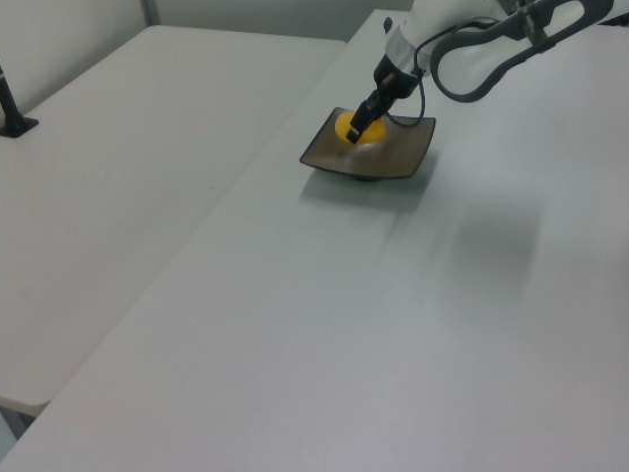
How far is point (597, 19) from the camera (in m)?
0.90
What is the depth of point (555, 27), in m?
0.91
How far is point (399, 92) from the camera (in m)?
1.15
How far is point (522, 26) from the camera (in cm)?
92.1
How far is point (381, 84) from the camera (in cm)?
114.9
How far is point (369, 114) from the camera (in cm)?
115.1
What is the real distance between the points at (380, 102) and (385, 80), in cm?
3.9
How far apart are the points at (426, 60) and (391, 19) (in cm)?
10.6
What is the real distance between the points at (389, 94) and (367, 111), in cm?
4.6
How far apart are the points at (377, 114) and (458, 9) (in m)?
0.24
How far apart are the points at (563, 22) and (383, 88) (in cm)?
33.2
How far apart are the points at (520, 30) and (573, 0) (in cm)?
7.5
